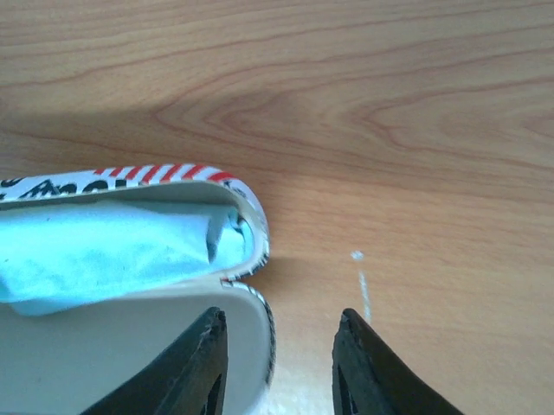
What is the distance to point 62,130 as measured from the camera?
171 mm

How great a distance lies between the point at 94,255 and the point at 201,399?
0.341ft

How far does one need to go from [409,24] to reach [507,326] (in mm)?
140

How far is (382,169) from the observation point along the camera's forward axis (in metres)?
0.152

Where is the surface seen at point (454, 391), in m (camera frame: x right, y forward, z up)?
(0.081, 0.153, -0.085)

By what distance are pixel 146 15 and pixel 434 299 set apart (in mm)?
190

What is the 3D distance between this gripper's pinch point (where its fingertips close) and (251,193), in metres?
0.048

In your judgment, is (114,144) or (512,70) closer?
(512,70)

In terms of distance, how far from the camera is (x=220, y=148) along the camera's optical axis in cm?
16.1

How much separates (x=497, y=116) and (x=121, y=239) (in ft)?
0.540

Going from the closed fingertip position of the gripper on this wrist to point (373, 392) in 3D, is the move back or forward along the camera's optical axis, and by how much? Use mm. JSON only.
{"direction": "back", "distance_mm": 37}

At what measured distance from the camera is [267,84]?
0.513 feet

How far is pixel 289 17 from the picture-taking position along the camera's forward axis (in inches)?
6.05

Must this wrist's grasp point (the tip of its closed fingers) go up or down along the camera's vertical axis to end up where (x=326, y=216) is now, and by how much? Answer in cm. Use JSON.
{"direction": "up", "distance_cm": 2.8}

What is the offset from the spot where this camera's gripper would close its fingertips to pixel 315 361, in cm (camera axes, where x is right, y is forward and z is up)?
(1.7, 6.5, -4.2)

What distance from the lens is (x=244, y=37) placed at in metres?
0.157

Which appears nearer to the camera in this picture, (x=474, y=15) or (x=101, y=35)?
(x=474, y=15)

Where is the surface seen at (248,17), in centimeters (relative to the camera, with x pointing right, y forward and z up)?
(-1.3, 15.6, 8.7)

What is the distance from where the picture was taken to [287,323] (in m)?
0.161

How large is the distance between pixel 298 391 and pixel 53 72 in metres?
0.200

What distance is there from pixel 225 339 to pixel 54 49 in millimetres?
170

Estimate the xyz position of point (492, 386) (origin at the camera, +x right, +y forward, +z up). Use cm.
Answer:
(9.8, 15.1, -8.2)

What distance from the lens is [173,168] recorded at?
124 millimetres

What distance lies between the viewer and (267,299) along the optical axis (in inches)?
6.37
